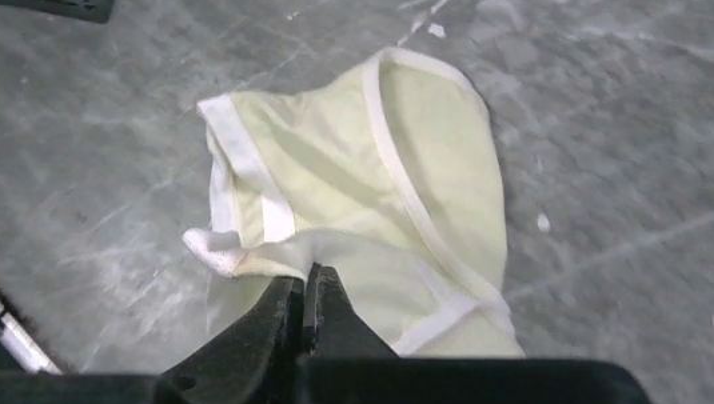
Query: distance camera pixel (268, 202)
1: 5.9 cm 2: 61.4 cm 3: 28.2 cm 4: 12.9 cm
Result: 3
Query: camera to pixel (377, 92) distance pls
1: 7.0 cm 2: 27.7 cm 3: 13.9 cm
Result: 2
Query: Say the depth of pixel (343, 167).
1: 13.5 cm 2: 115.9 cm 3: 56.6 cm 4: 27.6 cm
Result: 4
Query: distance camera pixel (625, 70)
1: 30.1 cm 2: 10.0 cm 3: 17.4 cm 4: 5.8 cm
Result: 1
Query: I want to know how far pixel (670, 40) is from the camera.
1: 42.3 cm 2: 30.2 cm
Result: 2
Query: What's the camera's distance to pixel (19, 115)?
1: 4.5 cm 2: 8.4 cm 3: 15.7 cm 4: 29.6 cm
Result: 4
Query: What's the 3D distance pixel (240, 112) to pixel (670, 40)?
1: 12.0 cm 2: 22.2 cm 3: 41.0 cm 4: 6.5 cm
Result: 2
Query: Please tell me the depth of pixel (240, 112) as seen from the camera.
1: 38.8 cm 2: 27.2 cm 3: 55.2 cm
Result: 2
